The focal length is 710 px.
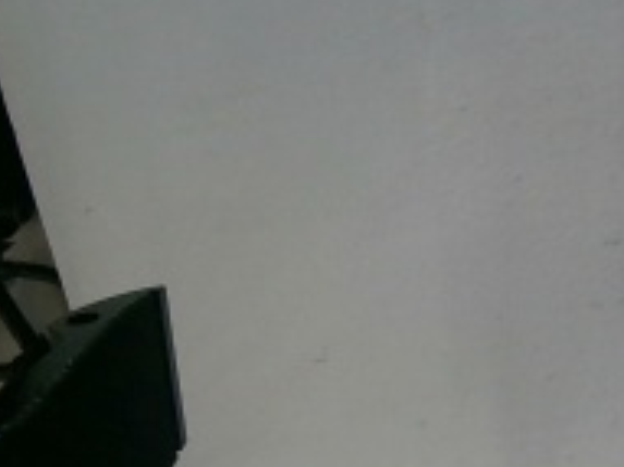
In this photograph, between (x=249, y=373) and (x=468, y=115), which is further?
(x=249, y=373)

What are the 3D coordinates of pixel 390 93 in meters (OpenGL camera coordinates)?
(0.030, 0.052, -0.264)

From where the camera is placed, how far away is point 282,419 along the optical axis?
31.5 centimetres

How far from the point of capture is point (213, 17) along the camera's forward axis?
26.5 centimetres

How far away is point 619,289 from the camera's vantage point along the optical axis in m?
0.274

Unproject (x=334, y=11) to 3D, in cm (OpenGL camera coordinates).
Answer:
(0.9, 7.9, -25.8)

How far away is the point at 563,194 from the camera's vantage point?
265mm

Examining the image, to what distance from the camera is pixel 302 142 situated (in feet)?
0.901

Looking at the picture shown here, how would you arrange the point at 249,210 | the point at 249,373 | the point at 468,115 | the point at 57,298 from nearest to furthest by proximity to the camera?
the point at 468,115 < the point at 249,210 < the point at 249,373 < the point at 57,298

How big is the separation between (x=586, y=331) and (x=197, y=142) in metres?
0.173

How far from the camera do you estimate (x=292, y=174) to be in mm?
279

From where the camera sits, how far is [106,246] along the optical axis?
0.300m

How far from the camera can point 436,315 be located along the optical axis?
0.947 ft

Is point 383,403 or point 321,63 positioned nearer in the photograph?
point 321,63

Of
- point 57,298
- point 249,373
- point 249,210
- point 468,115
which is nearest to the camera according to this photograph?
point 468,115

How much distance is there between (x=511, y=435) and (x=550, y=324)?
2.23 inches

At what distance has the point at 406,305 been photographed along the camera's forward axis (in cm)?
28.9

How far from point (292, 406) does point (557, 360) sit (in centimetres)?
11.6

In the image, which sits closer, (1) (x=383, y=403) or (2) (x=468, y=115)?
(2) (x=468, y=115)

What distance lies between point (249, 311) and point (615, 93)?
16.8 cm

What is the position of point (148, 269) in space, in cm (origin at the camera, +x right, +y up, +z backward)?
(-6.4, -1.5, -30.1)

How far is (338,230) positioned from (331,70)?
6.1 cm

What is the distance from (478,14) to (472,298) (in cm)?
11.0
